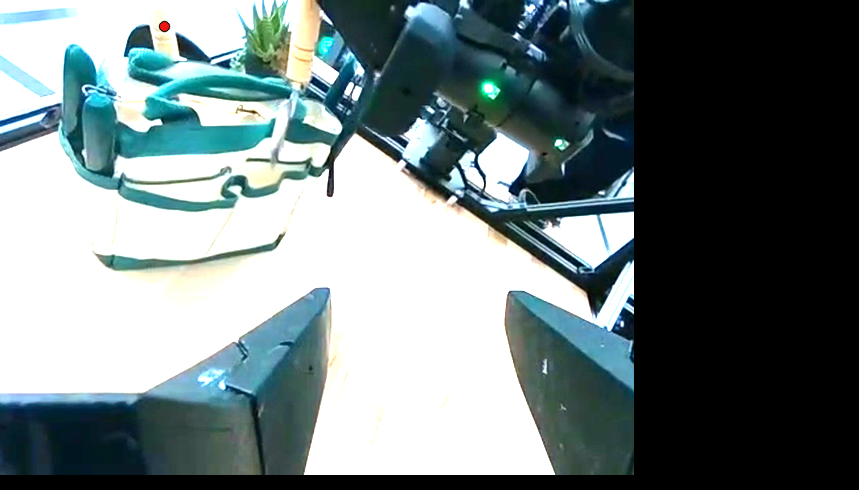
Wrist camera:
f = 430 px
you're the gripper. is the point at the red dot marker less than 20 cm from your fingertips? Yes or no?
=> No.
